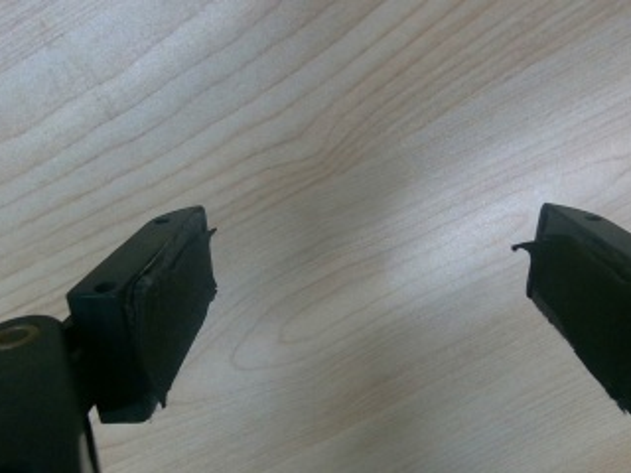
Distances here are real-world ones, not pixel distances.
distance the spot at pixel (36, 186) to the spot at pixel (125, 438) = 10.3 centimetres.
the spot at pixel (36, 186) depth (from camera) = 15.7 centimetres.
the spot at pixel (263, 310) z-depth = 16.4 centimetres.
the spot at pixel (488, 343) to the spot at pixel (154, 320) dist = 13.5 centimetres.
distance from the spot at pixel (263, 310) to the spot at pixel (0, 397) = 10.9 centimetres.
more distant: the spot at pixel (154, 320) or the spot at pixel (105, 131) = The spot at pixel (105, 131).
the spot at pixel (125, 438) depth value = 17.5 centimetres.
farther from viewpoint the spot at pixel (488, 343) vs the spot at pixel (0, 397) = The spot at pixel (488, 343).
